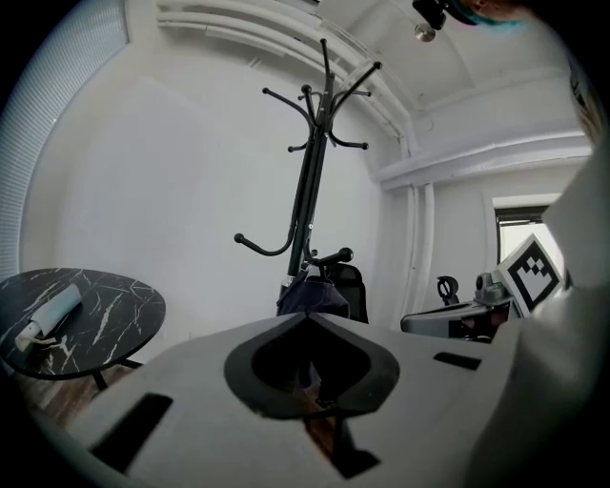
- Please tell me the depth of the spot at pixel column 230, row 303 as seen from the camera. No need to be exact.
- The camera is 0.79 m from the spot at pixel column 230, row 303.
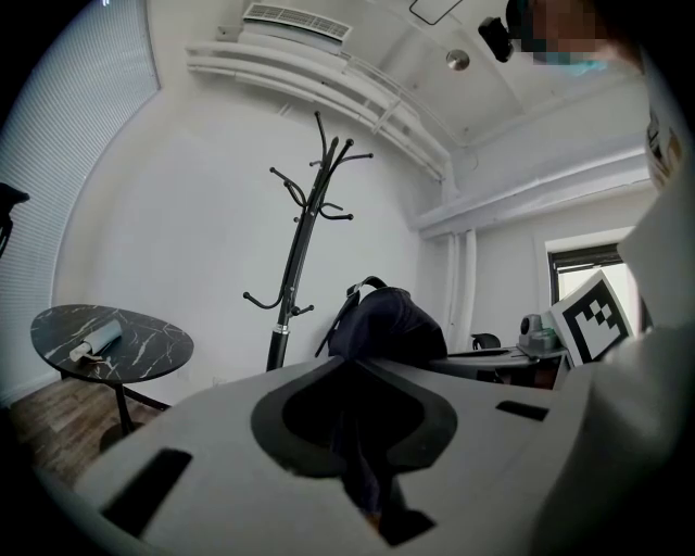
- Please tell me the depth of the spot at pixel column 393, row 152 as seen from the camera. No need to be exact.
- The camera is 1.67 m from the spot at pixel column 393, row 152.
